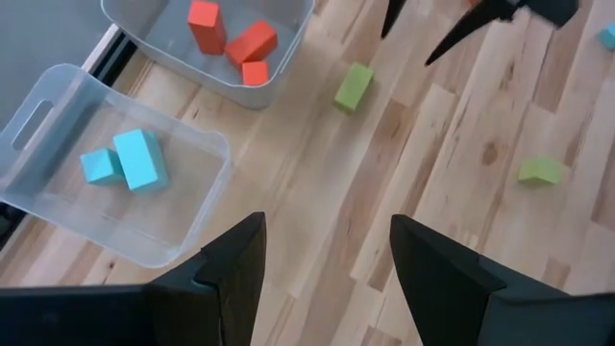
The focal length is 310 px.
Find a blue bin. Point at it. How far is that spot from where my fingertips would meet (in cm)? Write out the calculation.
Where the fingertips would meet: pixel (338, 230), depth ≈ 11.0 cm
Blue bin: pixel (58, 135), depth ≈ 34.1 cm
Forward = object depth − fingertip depth = 34.1 − 11.0 = 23.1 cm
Right of the fingertips ≈ -28.9 cm
Down from the fingertips ≈ -6.4 cm
Distance = √(forward² + right² + down²) = √(23.1² + (-28.9)² + (-6.4)²) = 37.5 cm
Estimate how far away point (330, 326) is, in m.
0.35
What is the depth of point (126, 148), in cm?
31.9
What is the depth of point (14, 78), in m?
1.22
